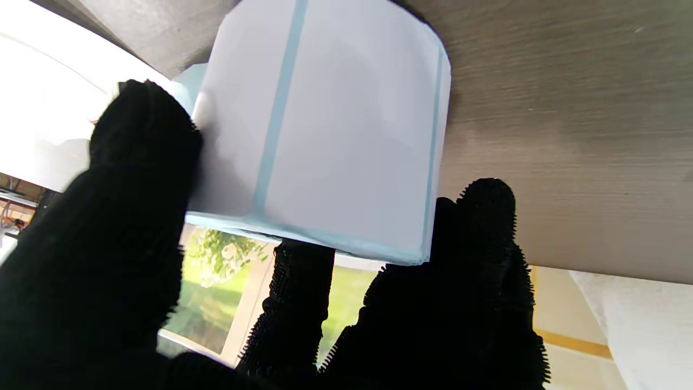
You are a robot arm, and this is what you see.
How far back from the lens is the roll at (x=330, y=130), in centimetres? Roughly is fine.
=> The camera is 7 centimetres from the roll at (x=330, y=130).
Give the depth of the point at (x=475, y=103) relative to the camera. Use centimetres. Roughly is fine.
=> The point at (x=475, y=103) sits about 11 centimetres away.
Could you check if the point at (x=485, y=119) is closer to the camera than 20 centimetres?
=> yep
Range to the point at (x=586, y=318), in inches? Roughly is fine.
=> 10 inches from the camera.
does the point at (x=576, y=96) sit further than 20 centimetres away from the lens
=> nope
